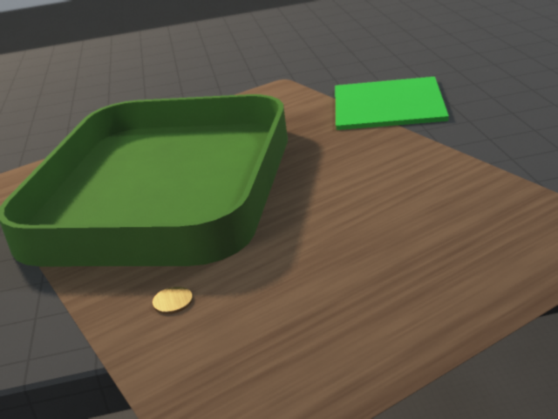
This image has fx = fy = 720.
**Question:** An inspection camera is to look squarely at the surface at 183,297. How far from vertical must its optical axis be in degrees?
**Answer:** 0 degrees

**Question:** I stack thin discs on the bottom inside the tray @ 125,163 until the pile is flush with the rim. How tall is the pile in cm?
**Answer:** 2 centimeters

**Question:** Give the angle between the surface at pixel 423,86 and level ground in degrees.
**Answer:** 0 degrees

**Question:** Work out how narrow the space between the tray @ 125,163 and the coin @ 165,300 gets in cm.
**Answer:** 2 centimeters

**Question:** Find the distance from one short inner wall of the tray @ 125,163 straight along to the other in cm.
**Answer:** 19 centimeters

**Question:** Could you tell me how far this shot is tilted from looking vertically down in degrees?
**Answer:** 60 degrees

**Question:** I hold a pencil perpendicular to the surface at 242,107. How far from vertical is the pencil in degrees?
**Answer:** 90 degrees

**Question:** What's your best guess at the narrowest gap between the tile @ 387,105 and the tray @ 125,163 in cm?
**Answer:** 4 centimeters

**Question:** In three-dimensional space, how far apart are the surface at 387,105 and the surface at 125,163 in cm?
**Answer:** 21 centimeters

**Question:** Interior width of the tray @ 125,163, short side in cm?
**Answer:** 15 centimeters

